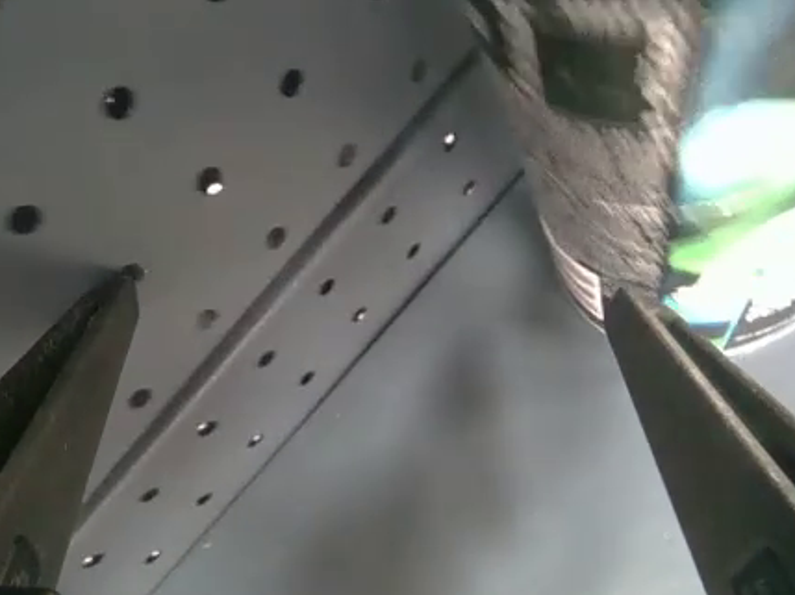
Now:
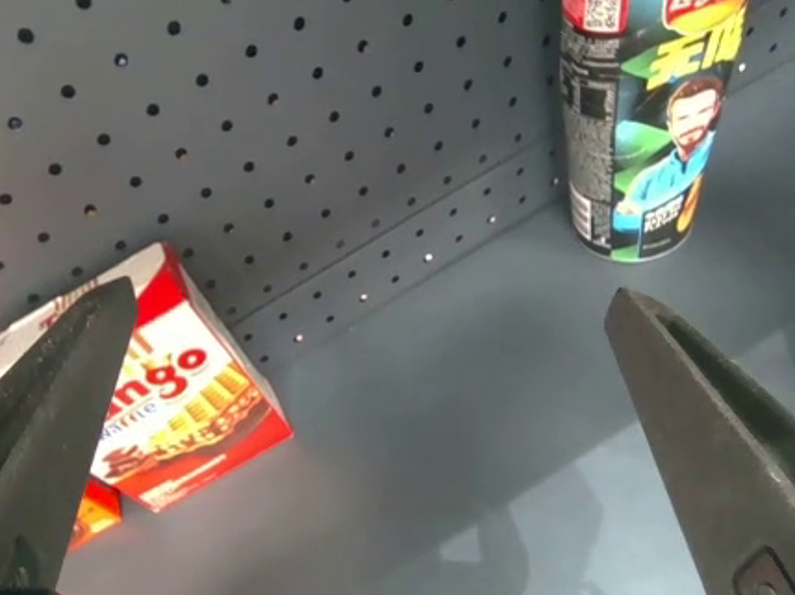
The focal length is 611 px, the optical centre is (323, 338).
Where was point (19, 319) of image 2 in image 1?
out of view
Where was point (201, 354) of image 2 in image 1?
out of view
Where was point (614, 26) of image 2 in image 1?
out of view
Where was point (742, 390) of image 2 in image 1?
on the gripper
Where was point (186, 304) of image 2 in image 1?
out of view
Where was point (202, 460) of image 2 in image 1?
out of view
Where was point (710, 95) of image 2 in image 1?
out of view
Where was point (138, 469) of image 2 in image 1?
out of view
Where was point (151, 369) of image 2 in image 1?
out of view
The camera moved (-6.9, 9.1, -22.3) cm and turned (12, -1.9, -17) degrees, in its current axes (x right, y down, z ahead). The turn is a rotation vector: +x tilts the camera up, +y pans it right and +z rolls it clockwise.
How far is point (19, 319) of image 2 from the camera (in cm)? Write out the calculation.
Match in image 1: out of view, so can't triangulate
Depth ≈ 30.5 cm
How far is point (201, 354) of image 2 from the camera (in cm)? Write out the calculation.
Match in image 1: out of view, so can't triangulate
Depth ≈ 29.7 cm
